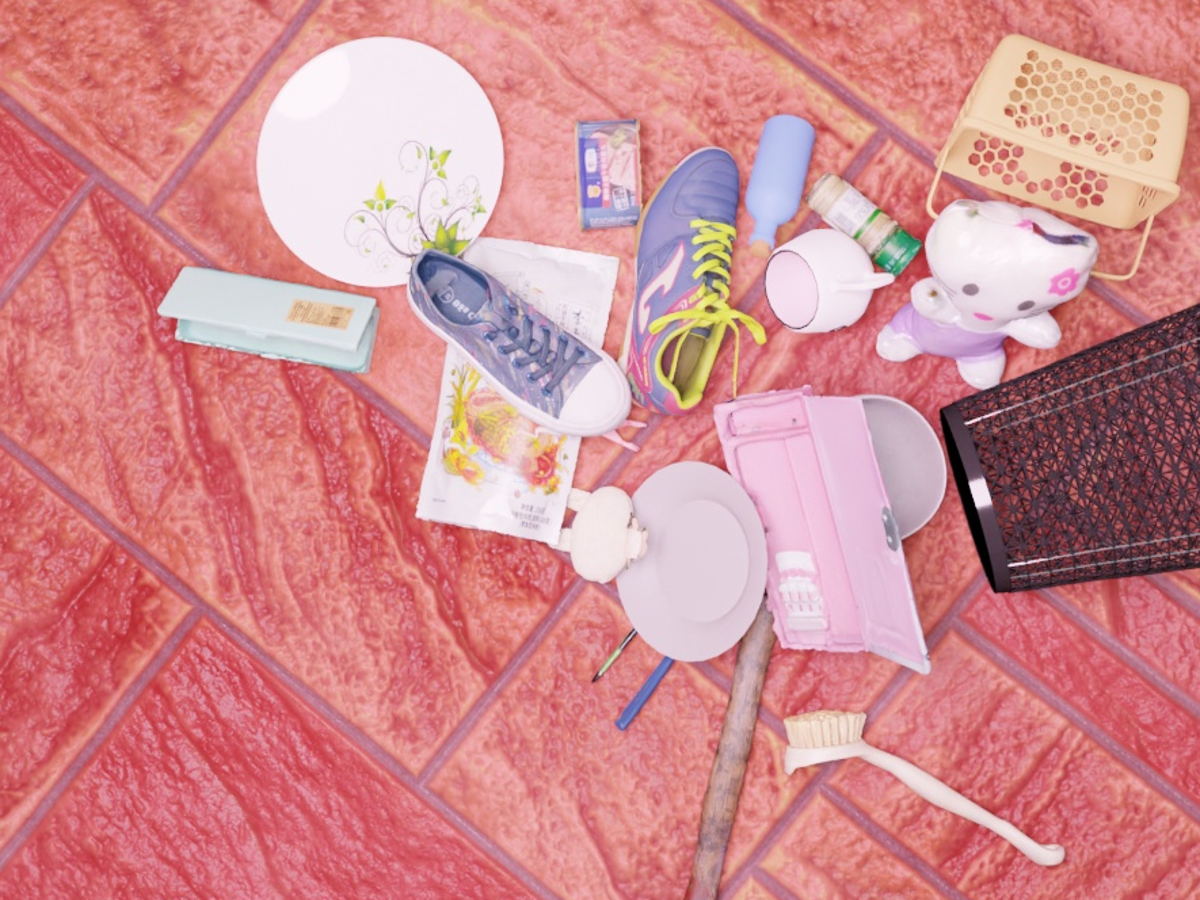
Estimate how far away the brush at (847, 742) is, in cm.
109.7
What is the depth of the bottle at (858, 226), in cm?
111.4
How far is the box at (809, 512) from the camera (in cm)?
102.4
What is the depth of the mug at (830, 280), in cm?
107.8
